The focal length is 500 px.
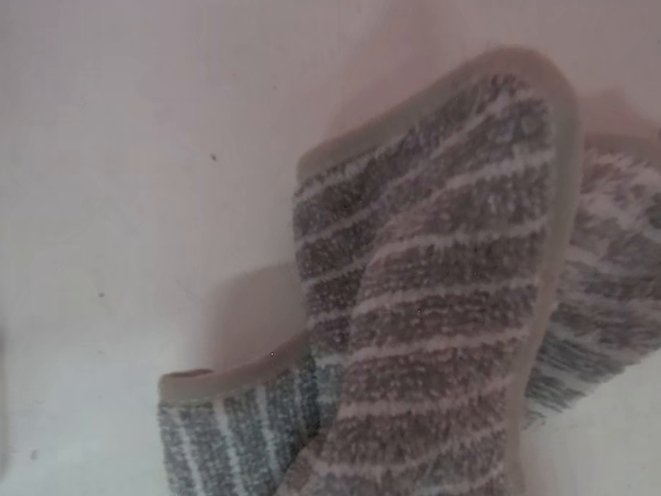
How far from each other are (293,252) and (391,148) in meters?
0.053

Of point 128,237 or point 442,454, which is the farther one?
point 128,237

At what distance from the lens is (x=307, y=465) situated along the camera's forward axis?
0.434 ft

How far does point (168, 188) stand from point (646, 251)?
0.156 metres

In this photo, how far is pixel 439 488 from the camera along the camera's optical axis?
0.388 feet

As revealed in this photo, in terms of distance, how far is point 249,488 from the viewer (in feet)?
0.482

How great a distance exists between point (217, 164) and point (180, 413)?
8.2cm

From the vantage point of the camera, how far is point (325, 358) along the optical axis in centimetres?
14.8

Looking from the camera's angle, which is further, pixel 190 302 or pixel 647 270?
pixel 190 302

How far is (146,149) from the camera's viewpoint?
0.597ft

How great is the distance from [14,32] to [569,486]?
24.7cm

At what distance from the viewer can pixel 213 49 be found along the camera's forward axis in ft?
0.600

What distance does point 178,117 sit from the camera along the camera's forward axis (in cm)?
18.2

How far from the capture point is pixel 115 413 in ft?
0.575

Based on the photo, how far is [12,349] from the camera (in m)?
0.180

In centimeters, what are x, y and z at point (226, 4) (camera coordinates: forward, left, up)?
(18.4, 3.7, 7.8)

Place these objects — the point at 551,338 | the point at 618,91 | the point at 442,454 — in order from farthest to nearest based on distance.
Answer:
the point at 618,91, the point at 551,338, the point at 442,454

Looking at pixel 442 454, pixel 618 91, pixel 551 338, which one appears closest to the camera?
pixel 442 454

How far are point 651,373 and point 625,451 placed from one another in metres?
0.025

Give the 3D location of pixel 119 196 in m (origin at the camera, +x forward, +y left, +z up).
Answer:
(0.181, 0.077, 0.016)

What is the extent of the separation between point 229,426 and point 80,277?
0.081 meters

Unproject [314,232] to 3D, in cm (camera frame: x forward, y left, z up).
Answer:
(15.5, 0.5, 0.4)

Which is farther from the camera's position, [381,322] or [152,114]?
[152,114]
